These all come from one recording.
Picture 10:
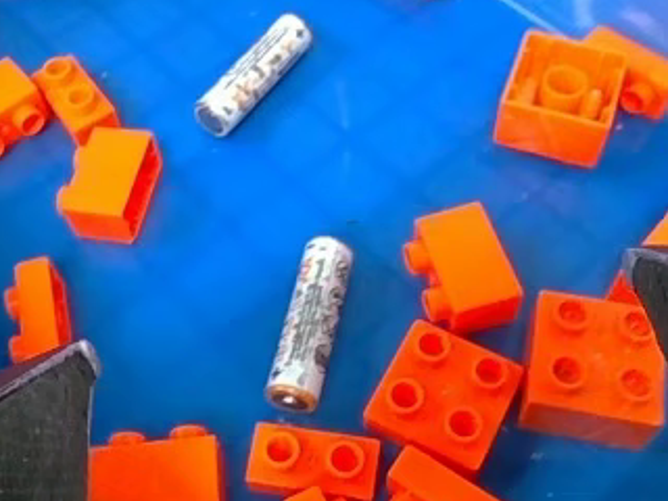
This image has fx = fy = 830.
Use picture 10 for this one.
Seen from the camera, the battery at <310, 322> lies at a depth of 206 mm.
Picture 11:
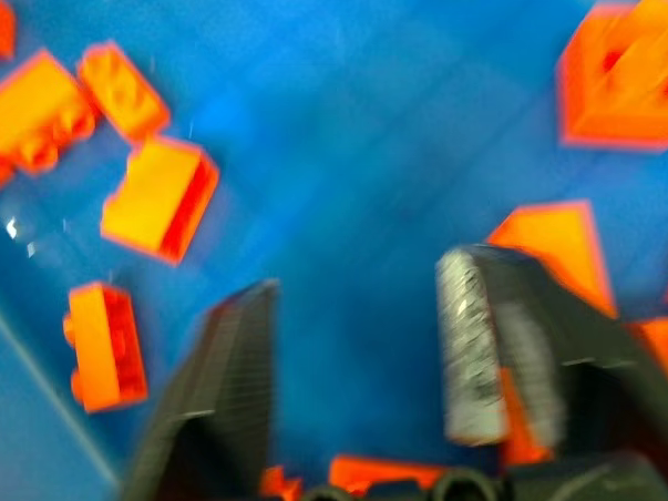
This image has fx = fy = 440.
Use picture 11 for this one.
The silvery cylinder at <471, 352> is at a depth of 110 mm.
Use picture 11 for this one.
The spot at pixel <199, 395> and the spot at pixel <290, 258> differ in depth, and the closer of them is the spot at pixel <199, 395>.
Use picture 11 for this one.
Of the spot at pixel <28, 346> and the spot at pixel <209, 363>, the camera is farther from the spot at pixel <28, 346>.
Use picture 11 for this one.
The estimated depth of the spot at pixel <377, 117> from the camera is 146 mm.
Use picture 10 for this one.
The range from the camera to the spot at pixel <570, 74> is 240 mm.
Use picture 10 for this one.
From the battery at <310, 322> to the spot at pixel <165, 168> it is 70 mm.
